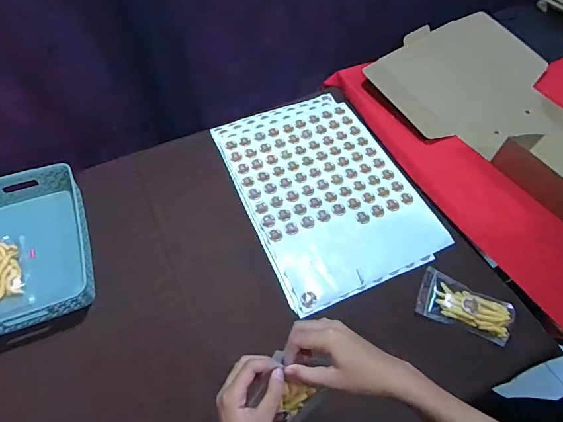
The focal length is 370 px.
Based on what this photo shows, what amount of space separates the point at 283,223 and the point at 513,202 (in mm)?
503

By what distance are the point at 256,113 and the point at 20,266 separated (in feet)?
2.064

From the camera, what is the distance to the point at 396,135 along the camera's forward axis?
907 millimetres

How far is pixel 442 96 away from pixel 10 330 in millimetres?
1093

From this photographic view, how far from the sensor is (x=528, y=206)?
0.787 metres

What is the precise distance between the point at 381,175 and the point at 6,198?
2.708 feet

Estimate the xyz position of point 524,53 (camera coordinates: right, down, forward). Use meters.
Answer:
(0.640, -0.416, 0.972)

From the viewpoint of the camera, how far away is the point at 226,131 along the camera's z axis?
3.060 feet

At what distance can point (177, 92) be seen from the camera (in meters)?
0.840

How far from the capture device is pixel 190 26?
764 mm

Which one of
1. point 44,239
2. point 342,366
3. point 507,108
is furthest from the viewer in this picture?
point 507,108

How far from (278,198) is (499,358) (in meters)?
0.530

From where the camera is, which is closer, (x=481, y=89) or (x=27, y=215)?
(x=27, y=215)

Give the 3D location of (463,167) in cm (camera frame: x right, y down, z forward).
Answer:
(42.1, -10.2, 85.2)

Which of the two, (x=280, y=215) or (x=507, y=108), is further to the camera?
(x=507, y=108)

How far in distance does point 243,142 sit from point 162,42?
0.920 ft

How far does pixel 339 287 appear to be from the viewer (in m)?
0.732

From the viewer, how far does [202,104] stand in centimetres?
88.5

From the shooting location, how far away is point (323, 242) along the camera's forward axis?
2.562ft

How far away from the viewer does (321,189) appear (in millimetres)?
849

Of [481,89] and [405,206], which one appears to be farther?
[481,89]

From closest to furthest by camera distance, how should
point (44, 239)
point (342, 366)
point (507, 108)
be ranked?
1. point (342, 366)
2. point (44, 239)
3. point (507, 108)

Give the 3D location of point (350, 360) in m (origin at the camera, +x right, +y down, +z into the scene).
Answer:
(0.071, 0.152, 0.375)
